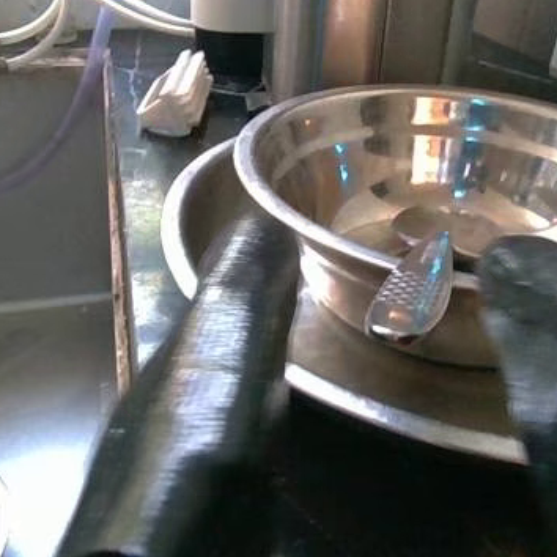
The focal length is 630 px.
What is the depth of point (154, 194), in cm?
27.8
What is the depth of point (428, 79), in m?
0.347
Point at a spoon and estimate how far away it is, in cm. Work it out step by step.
Pixel: (413, 282)
Edge pixels: (393, 271), (446, 311)
Size in pixels = sqrt((446 - 393)^2 + (311 - 271)^2) = 66 px
Real size ≈ 1.6 cm
Depth = focal length * real size / size in pixels = 630 * 1.6 / 66 = 15.3 cm
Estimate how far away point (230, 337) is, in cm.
6.5
